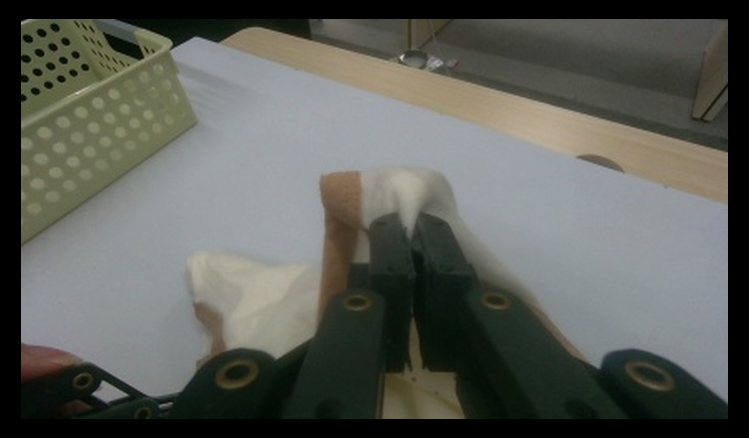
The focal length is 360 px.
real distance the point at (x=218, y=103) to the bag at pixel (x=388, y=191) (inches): 14.4
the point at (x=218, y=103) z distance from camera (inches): 16.2
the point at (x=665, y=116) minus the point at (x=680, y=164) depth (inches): 40.3
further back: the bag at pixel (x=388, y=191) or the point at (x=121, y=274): point at (x=121, y=274)
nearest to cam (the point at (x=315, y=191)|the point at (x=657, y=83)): point at (x=315, y=191)
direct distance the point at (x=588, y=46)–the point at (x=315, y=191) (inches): 75.7
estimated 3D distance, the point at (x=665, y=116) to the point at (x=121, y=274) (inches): 68.4
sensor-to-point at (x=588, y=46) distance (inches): 67.0
